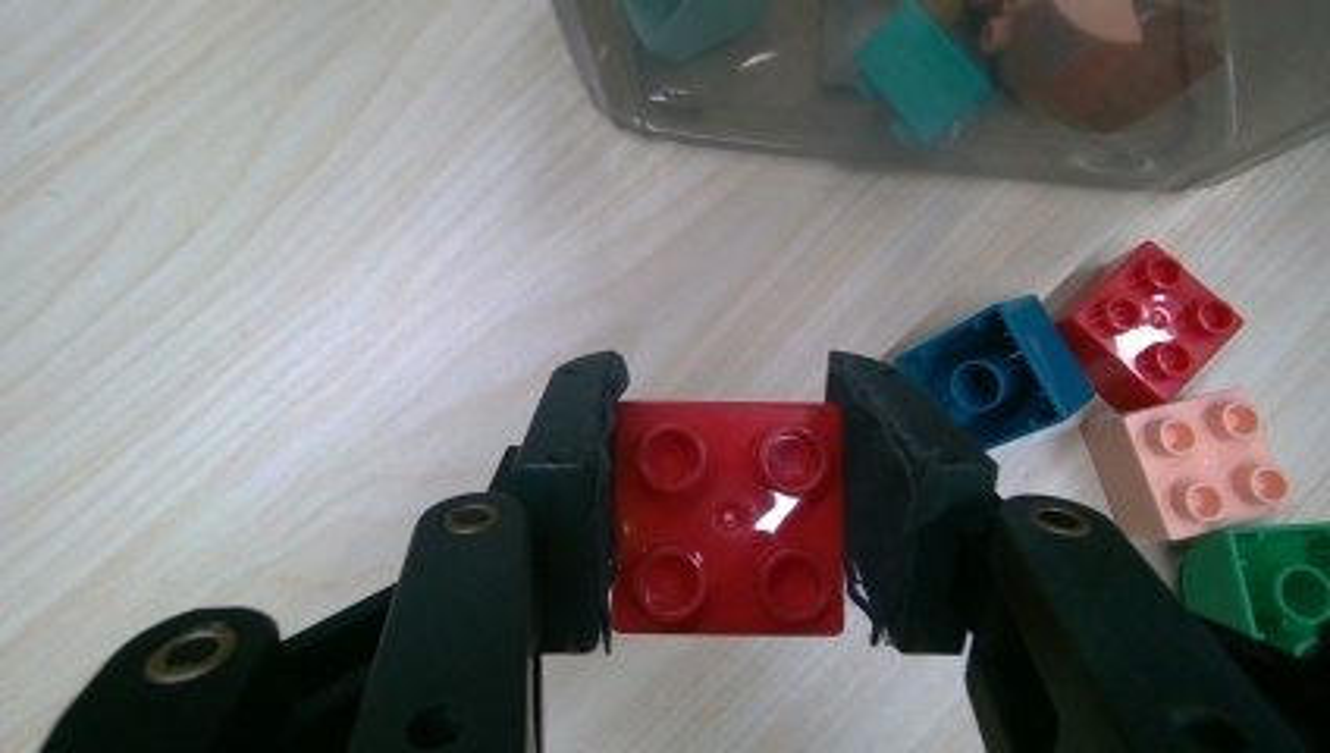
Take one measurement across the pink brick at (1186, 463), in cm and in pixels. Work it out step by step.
Physical size ≈ 3.1 cm
Opposite edges: (1170, 404), (1206, 531)
Size in pixels = sqrt((1206 - 1170)^2 + (531 - 404)^2) = 132 px
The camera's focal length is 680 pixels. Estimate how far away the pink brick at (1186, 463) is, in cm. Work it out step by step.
Depth = focal length * physical size / size in pixels = 680 * 3.1 / 132 = 16.0 cm
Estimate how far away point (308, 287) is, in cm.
20.4
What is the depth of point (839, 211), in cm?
20.3
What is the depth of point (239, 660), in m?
0.06
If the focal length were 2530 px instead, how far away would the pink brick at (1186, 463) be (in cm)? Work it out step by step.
Depth = focal length * physical size / size in pixels = 2530 * 3.1 / 132 = 59.4 cm
